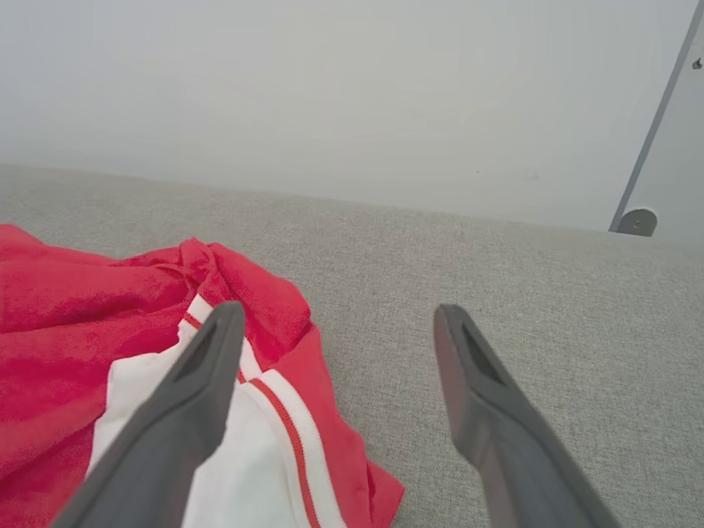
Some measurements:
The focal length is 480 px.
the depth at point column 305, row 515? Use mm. 183
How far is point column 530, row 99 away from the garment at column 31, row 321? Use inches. 19.2
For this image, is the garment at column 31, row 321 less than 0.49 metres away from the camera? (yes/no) yes
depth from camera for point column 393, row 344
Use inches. 11.1
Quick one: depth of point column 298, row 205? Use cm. 41.1
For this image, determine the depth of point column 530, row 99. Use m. 0.513
